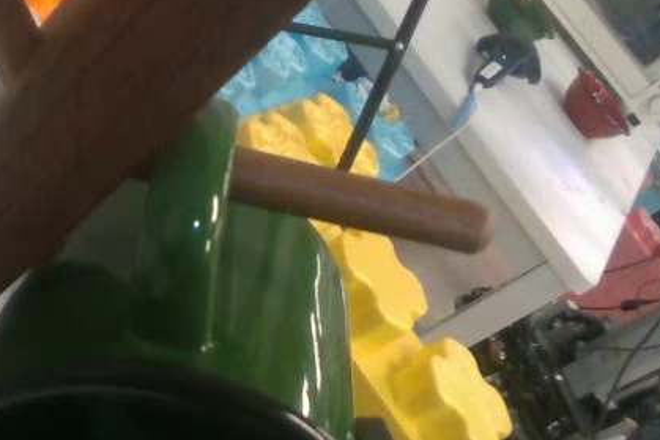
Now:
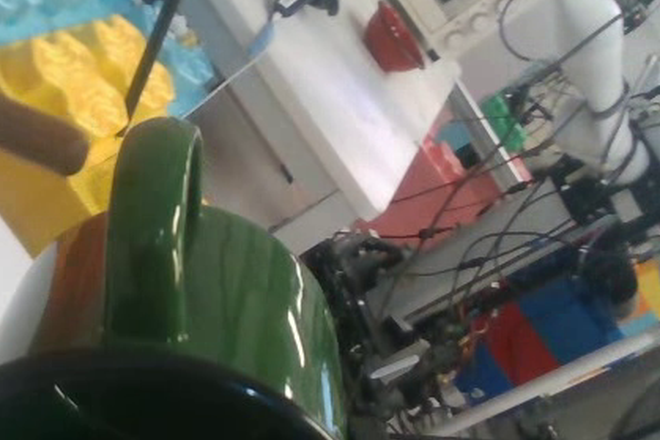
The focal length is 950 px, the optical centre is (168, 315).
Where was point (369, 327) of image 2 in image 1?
[568, 403]
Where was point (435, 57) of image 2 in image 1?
[636, 122]
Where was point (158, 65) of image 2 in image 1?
[365, 141]
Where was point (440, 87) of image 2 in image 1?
[642, 153]
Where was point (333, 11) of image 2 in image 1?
[534, 80]
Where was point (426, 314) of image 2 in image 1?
[632, 391]
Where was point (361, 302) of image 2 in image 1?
[559, 376]
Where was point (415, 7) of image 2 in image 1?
[613, 72]
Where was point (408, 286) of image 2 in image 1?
[612, 361]
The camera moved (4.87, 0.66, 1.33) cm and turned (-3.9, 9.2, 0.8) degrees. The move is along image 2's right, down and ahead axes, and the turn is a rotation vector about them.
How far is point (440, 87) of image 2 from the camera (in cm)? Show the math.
Same point in image 1: (642, 153)
Lens distortion: too large to triangulate
Depth by eye: about 181.3 cm
